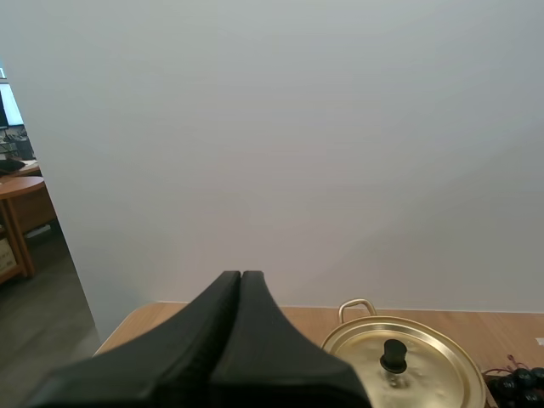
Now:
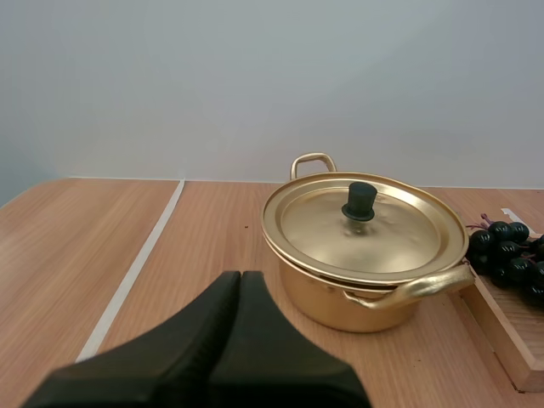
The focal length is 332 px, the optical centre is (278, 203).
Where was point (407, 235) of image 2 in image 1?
[434, 387]
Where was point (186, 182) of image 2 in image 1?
hidden
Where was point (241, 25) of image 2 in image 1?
[296, 195]
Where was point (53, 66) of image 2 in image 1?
[158, 225]
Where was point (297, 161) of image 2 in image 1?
[344, 307]
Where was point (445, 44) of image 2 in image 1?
[460, 202]
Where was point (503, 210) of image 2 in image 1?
[538, 340]
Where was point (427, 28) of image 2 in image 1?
[443, 192]
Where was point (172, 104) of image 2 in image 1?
[243, 249]
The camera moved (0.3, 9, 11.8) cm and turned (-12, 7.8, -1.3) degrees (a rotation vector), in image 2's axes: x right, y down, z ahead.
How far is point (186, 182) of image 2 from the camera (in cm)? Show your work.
Same point in image 1: hidden, so can't triangulate
Depth by eye: about 49.3 cm
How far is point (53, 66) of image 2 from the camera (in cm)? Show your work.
Same point in image 1: (158, 225)
Lens distortion: small
With the camera's turn undone = (158, 225) rotated by (12, -7.8, 1.3) degrees = (103, 151)
Parallax in y = 151 - 66 = 85 px
Pixels from centre = 151 - 203 = -52 px
Depth = (focal length * move down - pixels from centre * move ahead) / parallax = (332 * 9 - (-52) * 11.8) / 85 = (2988 - (-613.6)) / 85 = 3601.6 / 85 = 42.4 cm
